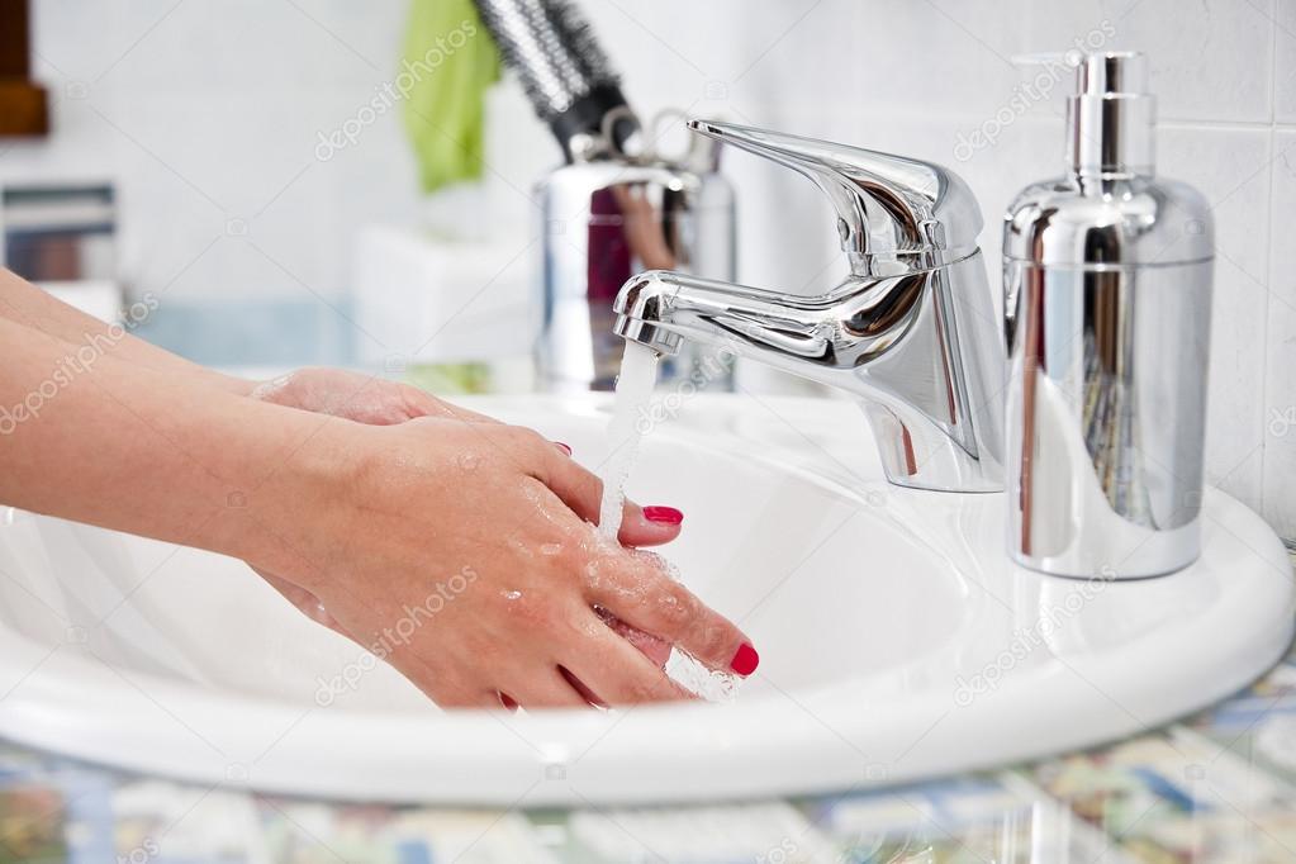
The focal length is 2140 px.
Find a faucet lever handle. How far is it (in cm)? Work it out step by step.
Pixel: (872, 199)
Endpoints: (688, 122), (973, 246)
Size in the image = √((973 − 688)² + (246 − 122)²) = 311 px
Actual size ≈ 11.0 cm
Distance from the camera = focal length × actual size ÷ size in the image = 2140 × 11.0 ÷ 311 = 75.7 cm
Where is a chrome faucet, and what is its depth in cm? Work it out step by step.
Pixel: (870, 314)
Endpoints: (688, 124), (1000, 408)
Size in the image = √((1000 − 688)² + (408 − 124)²) = 422 px
Actual size ≈ 15.2 cm
Distance from the camera = focal length × actual size ÷ size in the image = 2140 × 15.2 ÷ 422 = 77.1 cm
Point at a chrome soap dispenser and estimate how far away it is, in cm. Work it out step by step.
Pixel: (1109, 345)
Endpoints: (1105, 574), (1112, 53)
Size in the image = √((1112 − 1105)² + (574 − 53)²) = 521 px
Actual size ≈ 16.6 cm
Distance from the camera = focal length × actual size ÷ size in the image = 2140 × 16.6 ÷ 521 = 68.2 cm
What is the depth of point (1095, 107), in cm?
67.4
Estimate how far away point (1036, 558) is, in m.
0.698
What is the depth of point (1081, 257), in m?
0.673
